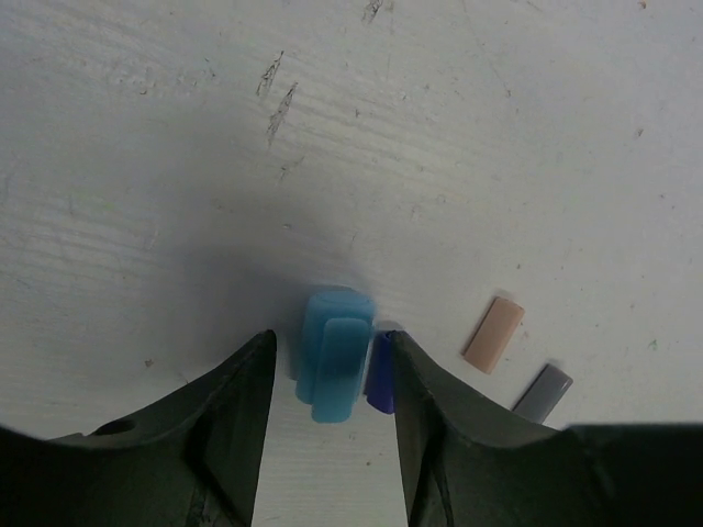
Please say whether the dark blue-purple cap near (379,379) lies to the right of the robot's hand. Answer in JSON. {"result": true}
